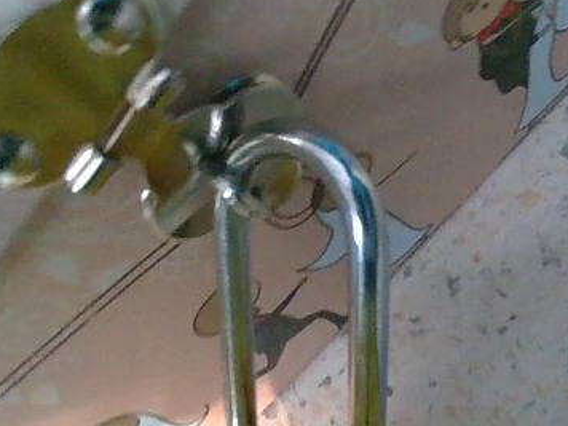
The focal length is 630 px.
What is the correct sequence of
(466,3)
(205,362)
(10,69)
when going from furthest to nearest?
(205,362), (466,3), (10,69)

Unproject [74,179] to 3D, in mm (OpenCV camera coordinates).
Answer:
(-20, -3, 64)

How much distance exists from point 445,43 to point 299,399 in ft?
0.246

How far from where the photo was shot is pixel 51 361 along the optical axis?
84 mm

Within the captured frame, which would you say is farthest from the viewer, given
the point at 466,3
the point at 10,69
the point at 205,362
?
the point at 205,362

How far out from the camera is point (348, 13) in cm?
7.1

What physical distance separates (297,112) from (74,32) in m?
0.025

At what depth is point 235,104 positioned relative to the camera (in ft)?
0.220

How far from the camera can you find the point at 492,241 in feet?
0.359

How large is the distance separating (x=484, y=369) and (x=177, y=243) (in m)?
0.057

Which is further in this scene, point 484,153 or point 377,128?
point 484,153

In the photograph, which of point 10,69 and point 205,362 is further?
point 205,362

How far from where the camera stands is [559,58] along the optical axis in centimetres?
10.0

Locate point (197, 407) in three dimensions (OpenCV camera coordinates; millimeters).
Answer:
(-16, 35, 113)

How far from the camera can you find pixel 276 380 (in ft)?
0.401

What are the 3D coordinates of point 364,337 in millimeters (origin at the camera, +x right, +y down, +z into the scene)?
(9, 14, 67)

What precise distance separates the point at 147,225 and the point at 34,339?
0.83 inches

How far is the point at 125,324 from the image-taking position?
8.6 centimetres

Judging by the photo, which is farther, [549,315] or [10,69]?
[549,315]

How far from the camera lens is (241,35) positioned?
6.6 centimetres

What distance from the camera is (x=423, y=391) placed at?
0.108 metres

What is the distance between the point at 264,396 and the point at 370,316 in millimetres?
65
